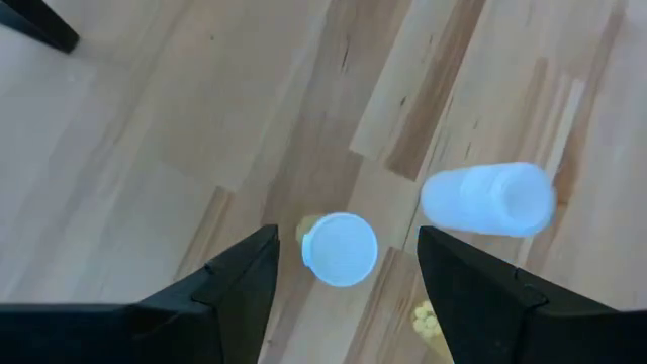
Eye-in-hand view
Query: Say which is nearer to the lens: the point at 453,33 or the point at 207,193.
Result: The point at 207,193.
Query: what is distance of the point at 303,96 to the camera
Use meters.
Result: 0.174 meters.
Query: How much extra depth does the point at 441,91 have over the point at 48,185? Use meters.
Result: 0.045 meters.
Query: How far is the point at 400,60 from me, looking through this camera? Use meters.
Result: 0.188 meters.
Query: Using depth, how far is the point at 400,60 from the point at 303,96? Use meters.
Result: 0.062 meters.
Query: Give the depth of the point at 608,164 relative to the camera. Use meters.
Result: 0.215 meters.
